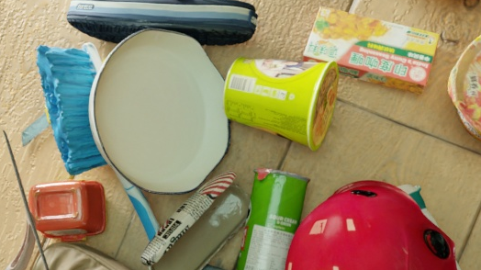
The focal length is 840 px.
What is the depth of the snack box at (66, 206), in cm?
109.6
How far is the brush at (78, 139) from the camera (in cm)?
105.4
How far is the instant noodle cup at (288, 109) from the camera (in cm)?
105.0
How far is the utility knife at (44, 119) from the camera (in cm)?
113.8
